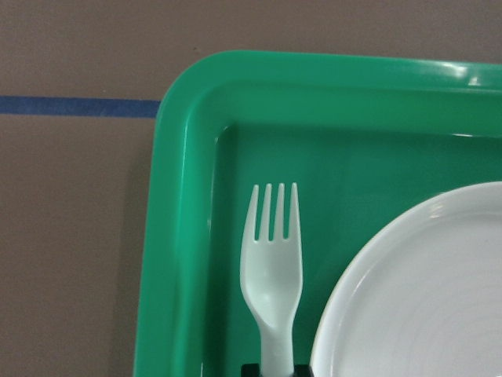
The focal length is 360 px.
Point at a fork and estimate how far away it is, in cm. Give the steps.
Pixel: (272, 266)
Edge pixels: (240, 280), (302, 280)
Span in pixels = 302 − 240 = 62 px
True span ≈ 2.4 cm
Distance from the camera = focal length × true span ÷ span in pixels = 360 × 2.4 ÷ 62 = 13.9 cm
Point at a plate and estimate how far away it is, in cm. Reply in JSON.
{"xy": [415, 290], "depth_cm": 17.3}
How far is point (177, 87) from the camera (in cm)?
15.9
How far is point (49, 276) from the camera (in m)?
0.18
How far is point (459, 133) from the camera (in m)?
0.18
